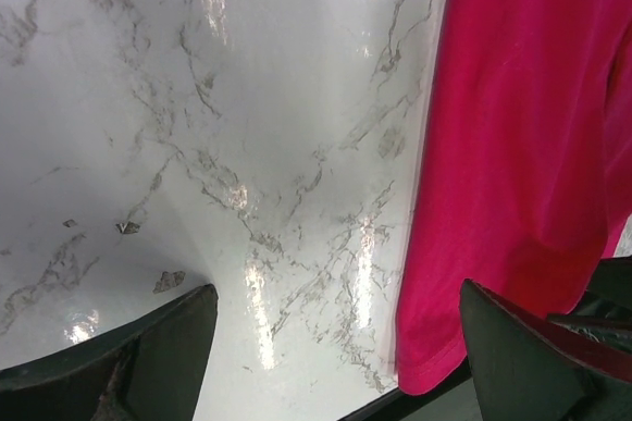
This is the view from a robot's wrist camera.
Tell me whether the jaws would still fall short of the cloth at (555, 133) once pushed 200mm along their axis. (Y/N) N
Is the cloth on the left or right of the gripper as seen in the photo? Right
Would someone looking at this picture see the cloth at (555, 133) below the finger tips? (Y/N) N
